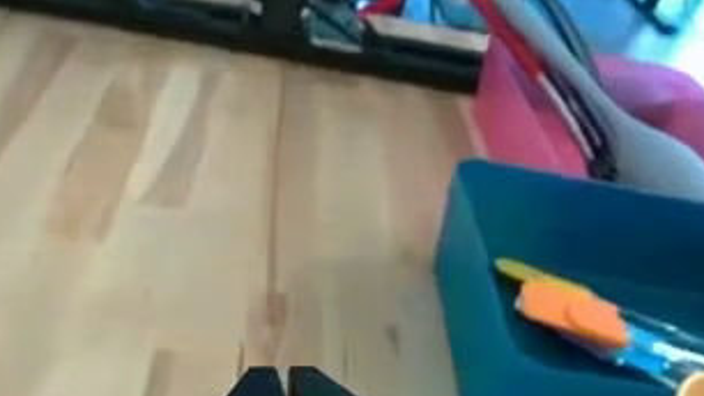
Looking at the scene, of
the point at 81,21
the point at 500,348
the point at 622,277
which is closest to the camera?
the point at 500,348

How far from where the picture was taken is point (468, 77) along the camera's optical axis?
75.5cm

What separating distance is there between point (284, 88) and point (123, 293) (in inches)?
12.66

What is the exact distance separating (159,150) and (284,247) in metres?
0.13

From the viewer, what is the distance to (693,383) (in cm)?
32.1

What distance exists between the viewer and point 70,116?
542mm

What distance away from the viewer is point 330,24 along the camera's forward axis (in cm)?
74.0

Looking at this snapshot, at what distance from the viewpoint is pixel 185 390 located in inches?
13.69

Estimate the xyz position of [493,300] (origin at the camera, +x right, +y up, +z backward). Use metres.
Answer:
(0.065, -0.049, -0.363)

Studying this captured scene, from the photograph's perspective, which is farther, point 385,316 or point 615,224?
point 615,224

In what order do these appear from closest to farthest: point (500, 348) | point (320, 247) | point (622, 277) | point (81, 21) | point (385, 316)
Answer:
point (500, 348) → point (385, 316) → point (320, 247) → point (622, 277) → point (81, 21)

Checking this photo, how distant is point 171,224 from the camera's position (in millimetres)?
460

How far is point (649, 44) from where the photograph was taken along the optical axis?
13.294ft

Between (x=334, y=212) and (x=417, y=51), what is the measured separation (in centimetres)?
30.8

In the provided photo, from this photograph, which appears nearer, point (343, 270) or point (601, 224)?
point (343, 270)

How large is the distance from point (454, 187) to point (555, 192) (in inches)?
2.85

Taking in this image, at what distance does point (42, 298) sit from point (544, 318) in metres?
0.28

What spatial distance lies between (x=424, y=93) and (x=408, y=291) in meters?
0.32

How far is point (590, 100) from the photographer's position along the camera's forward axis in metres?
0.63

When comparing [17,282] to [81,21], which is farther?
[81,21]

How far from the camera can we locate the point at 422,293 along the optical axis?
0.47m

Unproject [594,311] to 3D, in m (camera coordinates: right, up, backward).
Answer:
(0.134, -0.065, -0.443)

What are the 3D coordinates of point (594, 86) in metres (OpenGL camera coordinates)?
(0.186, 0.085, -0.636)
